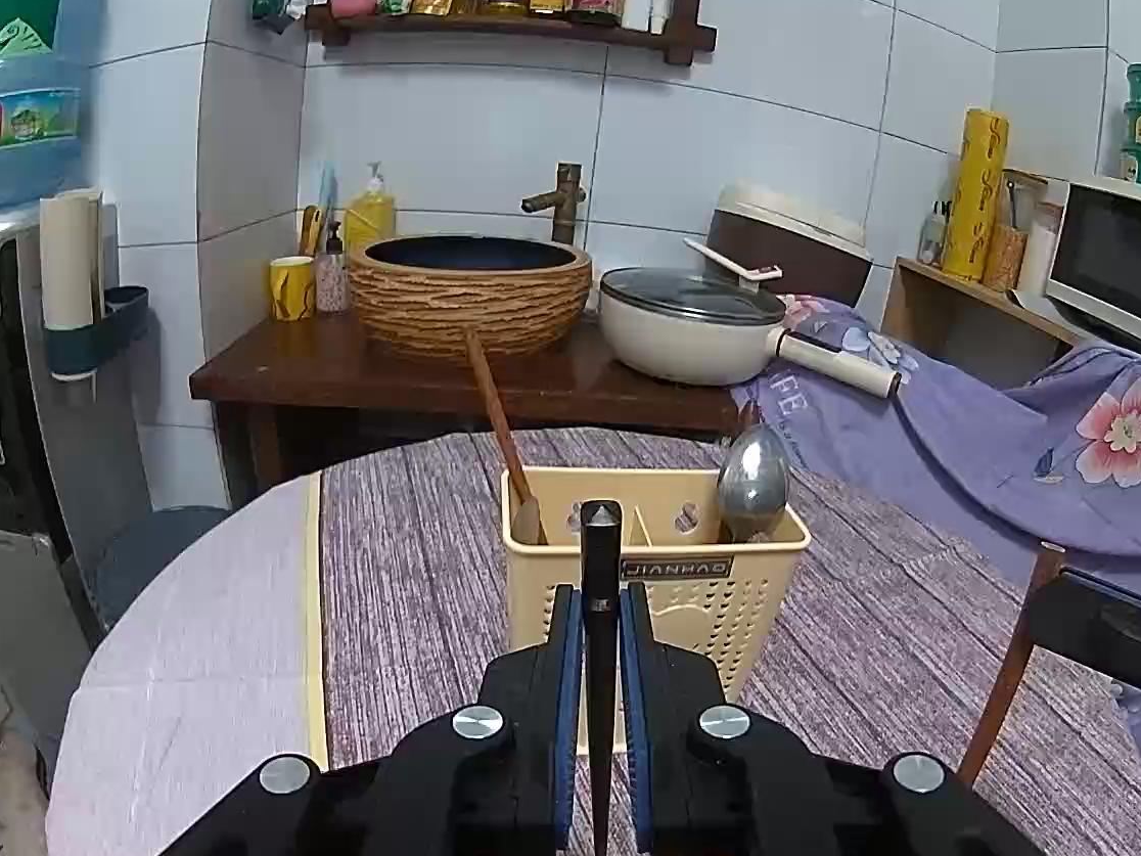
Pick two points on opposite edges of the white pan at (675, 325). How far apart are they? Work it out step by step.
Physical size ≈ 39.3 cm
Edge pixels: (600, 312), (872, 362)
Size in pixels = √((872 − 600)² + (362 − 312)²) = 277 px
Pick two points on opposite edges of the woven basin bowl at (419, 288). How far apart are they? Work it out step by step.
Physical size ≈ 34.2 cm
Edge pixels: (352, 297), (586, 297)
Size in pixels = 586 − 352 = 234 px
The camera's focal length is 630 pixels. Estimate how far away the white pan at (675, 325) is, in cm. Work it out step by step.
Depth = focal length × physical size / size in pixels = 630 × 39.3 / 277 = 89.4 cm
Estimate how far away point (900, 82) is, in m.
1.092
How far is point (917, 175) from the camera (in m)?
1.189
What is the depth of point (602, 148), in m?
1.123
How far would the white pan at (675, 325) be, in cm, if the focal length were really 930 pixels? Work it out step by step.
Depth = focal length × physical size / size in pixels = 930 × 39.3 / 277 = 131.9 cm
